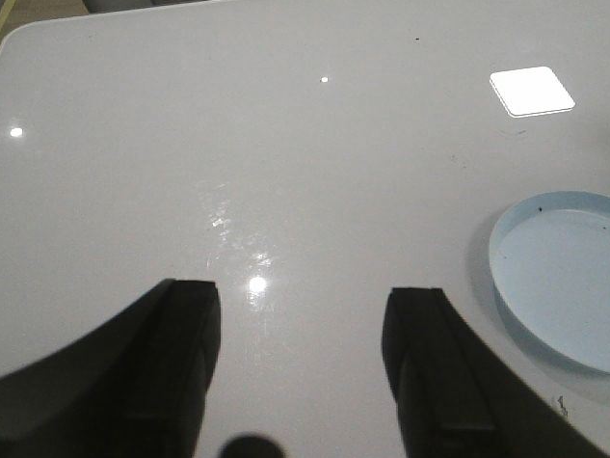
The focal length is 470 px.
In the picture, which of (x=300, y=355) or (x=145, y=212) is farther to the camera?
(x=145, y=212)

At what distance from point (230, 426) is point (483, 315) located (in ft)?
0.762

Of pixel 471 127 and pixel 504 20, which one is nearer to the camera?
pixel 471 127

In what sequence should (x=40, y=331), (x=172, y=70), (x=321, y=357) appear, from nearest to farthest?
(x=321, y=357), (x=40, y=331), (x=172, y=70)

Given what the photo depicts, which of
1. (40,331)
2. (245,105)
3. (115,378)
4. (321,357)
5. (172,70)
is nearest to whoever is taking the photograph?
(115,378)

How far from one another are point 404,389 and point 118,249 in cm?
44.2

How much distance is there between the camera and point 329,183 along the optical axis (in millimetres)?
521

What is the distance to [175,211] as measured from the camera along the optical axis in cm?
50.9

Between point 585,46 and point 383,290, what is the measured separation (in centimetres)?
47.5

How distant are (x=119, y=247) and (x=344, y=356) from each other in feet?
0.828

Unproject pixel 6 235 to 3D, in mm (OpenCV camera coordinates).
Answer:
(-315, 7, 503)

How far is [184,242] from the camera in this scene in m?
0.485

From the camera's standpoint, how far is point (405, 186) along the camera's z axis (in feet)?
1.679

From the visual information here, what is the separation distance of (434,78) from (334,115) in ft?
0.480

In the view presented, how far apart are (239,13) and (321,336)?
21.61 inches

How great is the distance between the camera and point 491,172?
0.516m

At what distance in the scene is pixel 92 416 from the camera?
0.072 m

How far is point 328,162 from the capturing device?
1.769ft

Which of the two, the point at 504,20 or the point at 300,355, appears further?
the point at 504,20

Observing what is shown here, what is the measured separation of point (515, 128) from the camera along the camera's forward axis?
1.814 feet

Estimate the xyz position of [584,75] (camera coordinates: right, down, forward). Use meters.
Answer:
(0.357, -0.196, 0.601)

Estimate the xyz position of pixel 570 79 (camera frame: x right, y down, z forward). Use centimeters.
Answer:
(33.7, -19.0, 59.8)

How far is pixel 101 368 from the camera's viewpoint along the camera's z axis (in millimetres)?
77
